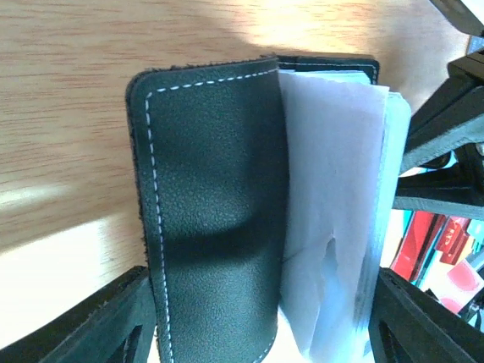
To bring the tool in line with the red credit card near x=457, y=224, nudge it right.
The remaining forward travel before the fingers are even with the red credit card near x=457, y=224 is 197 millimeters.
